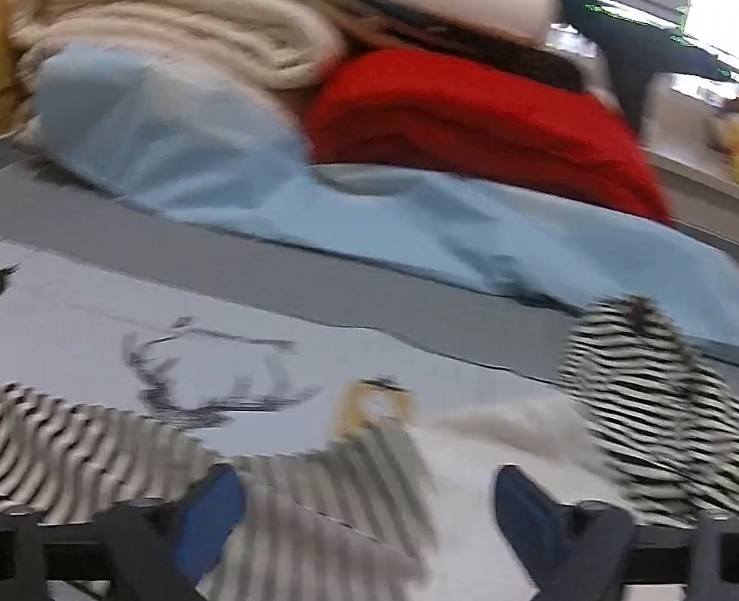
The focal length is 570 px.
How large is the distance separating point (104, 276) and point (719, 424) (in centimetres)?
68.7

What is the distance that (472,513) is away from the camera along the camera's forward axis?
39.9cm

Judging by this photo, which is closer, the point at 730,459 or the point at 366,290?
the point at 730,459

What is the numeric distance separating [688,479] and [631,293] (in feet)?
1.100

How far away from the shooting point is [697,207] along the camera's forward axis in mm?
1193

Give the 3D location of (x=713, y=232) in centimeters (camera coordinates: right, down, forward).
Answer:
(82.7, -17.7, 119.9)

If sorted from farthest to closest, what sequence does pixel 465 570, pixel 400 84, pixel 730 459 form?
pixel 400 84 > pixel 730 459 > pixel 465 570

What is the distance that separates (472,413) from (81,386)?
0.342 meters

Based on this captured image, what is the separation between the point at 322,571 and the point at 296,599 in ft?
0.083

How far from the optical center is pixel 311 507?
0.359 m

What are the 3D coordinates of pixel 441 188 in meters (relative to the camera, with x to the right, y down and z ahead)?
(0.097, -0.153, 0.769)

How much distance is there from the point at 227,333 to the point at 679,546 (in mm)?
513

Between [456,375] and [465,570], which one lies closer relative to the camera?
[465,570]

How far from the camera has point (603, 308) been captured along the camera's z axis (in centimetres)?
65.8

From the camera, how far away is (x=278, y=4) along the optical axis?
77.1cm

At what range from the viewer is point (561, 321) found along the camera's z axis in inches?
27.63

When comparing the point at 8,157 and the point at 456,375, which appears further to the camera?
the point at 8,157

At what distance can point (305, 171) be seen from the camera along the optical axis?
81.6 centimetres

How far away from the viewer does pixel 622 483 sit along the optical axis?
1.455 feet

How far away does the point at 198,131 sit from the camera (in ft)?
2.437

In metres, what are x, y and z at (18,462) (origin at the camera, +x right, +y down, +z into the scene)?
(-0.258, 0.114, 0.351)

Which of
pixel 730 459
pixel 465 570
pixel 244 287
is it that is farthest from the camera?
pixel 244 287

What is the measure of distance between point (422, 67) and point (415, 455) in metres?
0.581
